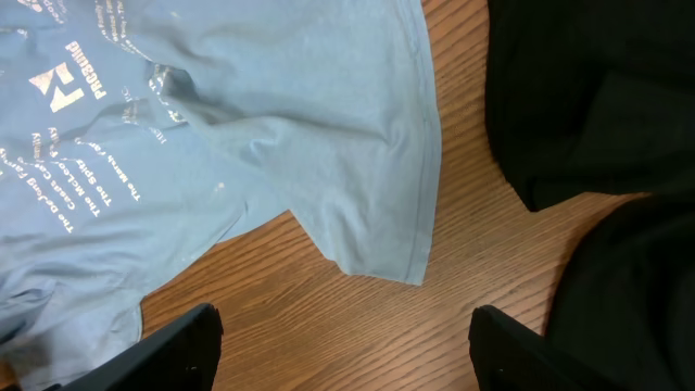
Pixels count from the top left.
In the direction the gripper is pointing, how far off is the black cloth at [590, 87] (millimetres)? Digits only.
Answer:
201
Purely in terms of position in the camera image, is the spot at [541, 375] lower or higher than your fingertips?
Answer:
lower
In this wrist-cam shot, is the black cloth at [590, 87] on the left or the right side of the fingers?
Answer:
right
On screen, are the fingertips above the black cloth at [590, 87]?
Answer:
no
